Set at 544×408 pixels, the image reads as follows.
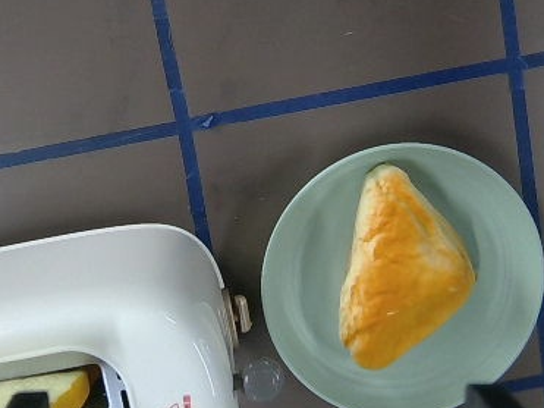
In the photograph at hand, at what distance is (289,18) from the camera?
0.466 metres

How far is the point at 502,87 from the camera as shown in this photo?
1.625 ft

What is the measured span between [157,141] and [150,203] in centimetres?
4.5

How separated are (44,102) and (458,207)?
0.305 metres

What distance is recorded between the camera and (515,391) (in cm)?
54.8

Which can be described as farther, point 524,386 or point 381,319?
point 524,386

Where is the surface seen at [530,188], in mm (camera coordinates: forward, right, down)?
(514, 187, -12)

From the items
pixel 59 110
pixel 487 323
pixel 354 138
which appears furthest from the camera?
pixel 487 323

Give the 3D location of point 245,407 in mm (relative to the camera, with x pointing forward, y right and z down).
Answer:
(523, -21, 152)

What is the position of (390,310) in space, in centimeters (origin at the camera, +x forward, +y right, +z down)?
(47.0, 7.9, 7.1)

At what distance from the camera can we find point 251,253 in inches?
19.65

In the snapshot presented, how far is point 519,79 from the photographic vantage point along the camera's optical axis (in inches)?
19.51

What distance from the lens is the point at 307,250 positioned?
497mm

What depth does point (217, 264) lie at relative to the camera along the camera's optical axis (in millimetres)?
498

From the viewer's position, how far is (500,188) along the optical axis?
1.618 ft

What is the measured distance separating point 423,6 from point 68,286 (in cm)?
30.5

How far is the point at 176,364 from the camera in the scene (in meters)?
0.337

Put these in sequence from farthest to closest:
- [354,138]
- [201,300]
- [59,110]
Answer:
[354,138] > [59,110] > [201,300]

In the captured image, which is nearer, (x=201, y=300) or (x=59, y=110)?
(x=201, y=300)

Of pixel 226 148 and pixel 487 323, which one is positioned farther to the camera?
pixel 487 323

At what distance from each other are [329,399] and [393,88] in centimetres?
22.5

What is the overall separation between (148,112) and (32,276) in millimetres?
143

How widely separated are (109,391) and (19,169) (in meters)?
0.197
